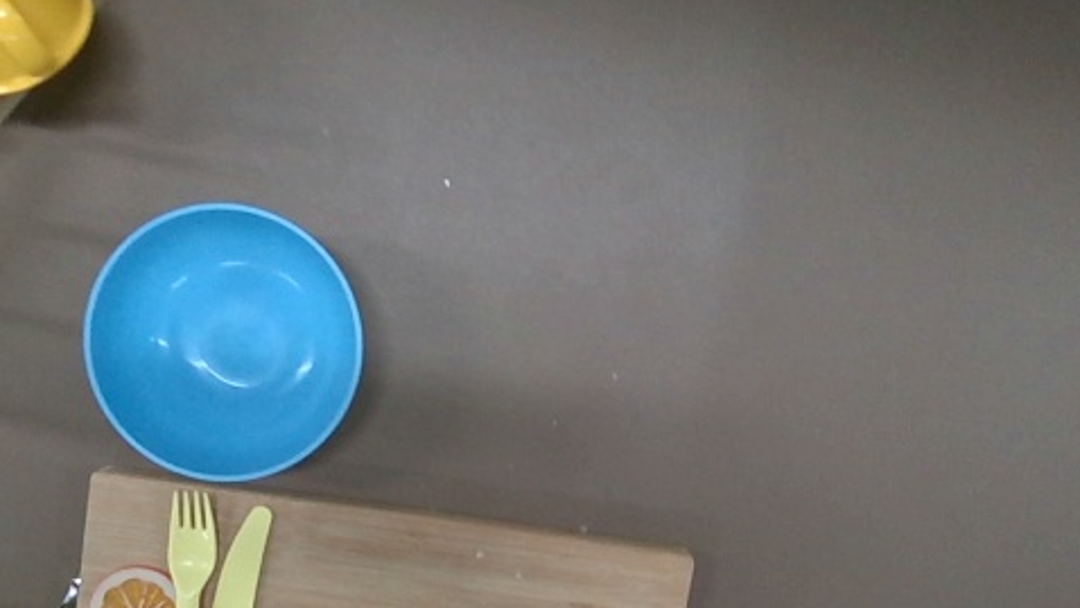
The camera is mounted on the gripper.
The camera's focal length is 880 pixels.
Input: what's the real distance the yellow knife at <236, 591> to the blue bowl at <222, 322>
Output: approx. 5.7 in
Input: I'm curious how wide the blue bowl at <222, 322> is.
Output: approx. 5.3 in
